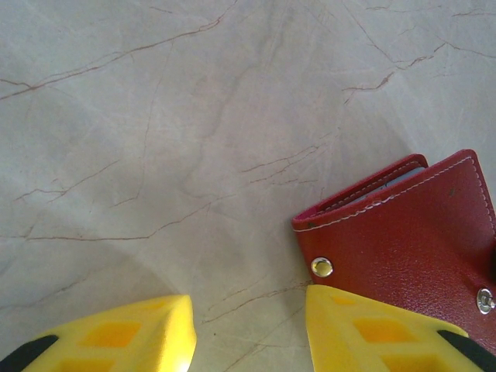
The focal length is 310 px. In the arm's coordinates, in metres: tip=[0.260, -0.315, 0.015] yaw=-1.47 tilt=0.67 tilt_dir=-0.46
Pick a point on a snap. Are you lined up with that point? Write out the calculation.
Snap: pixel (322, 267)
Where the gripper would land if lowered straight down: (238, 297)
Error right in the picture ~ 0.025 m
Error up in the picture ~ 0.010 m
Picture right, in the arm's axes = (cos(yaw), sin(yaw)) = (cos(-1.47), sin(-1.47)) = (0.101, -0.995)
Picture up, in the arm's axes = (-sin(yaw), cos(yaw)) = (0.995, 0.101)
Move = error right * picture right + error up * picture up = 0.025 * (0.101, -0.995) + 0.010 * (0.995, 0.101) = (0.012, -0.024) m
Target = tip + move = (0.260, -0.315) + (0.012, -0.024) = (0.272, -0.339) m
Length of the move = sqrt(0.012**2 + (-0.024)**2) = 0.027 m
Lined up (within 0.02 m)? 0.027 >= 0.02, so no
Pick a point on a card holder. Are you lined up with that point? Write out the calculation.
Card holder: pixel (403, 233)
Where the gripper would land if lowered straight down: (238, 297)
Error right in the picture ~ 0.053 m
Error up in the picture ~ 0.020 m
Picture right, in the arm's axes = (cos(yaw), sin(yaw)) = (cos(-1.47), sin(-1.47)) = (0.101, -0.995)
Picture up, in the arm's axes = (-sin(yaw), cos(yaw)) = (0.995, 0.101)
Move = error right * picture right + error up * picture up = 0.053 * (0.101, -0.995) + 0.020 * (0.995, 0.101) = (0.025, -0.051) m
Target = tip + move = (0.260, -0.315) + (0.025, -0.051) = (0.285, -0.366) m
Length of the move = sqrt(0.025**2 + (-0.051)**2) = 0.057 m
Lined up (within 0.02 m)? 0.057 >= 0.02, so no
